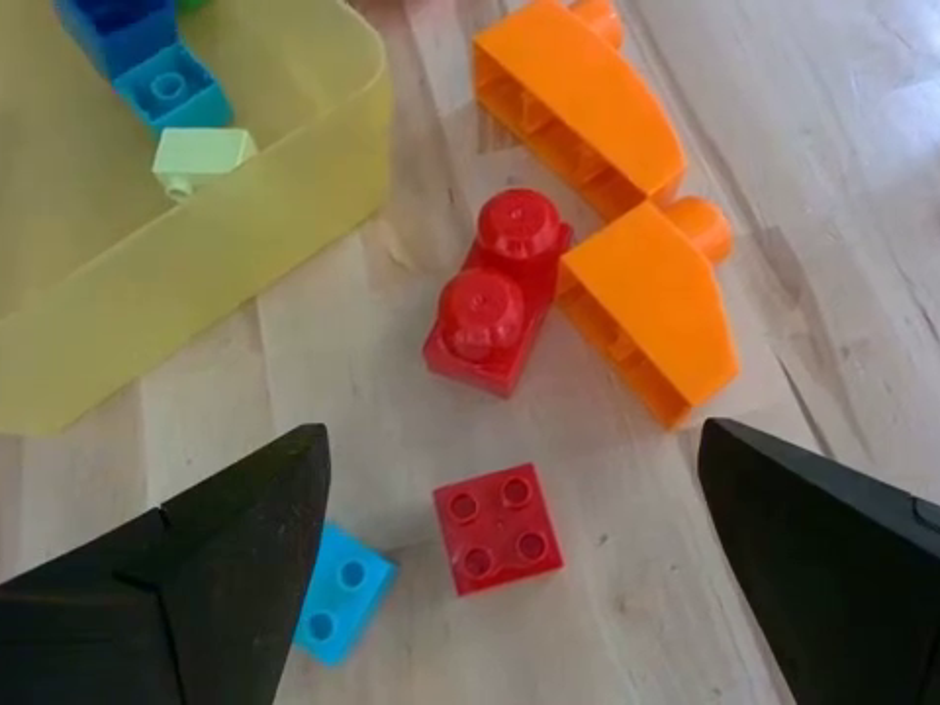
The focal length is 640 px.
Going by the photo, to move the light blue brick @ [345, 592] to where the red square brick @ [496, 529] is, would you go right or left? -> Right.
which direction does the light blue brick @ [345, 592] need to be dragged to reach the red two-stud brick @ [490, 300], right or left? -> Right.
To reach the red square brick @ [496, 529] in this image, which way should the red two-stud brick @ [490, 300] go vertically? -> Down.
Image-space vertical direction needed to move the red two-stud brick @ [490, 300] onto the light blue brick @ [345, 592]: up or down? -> Down.
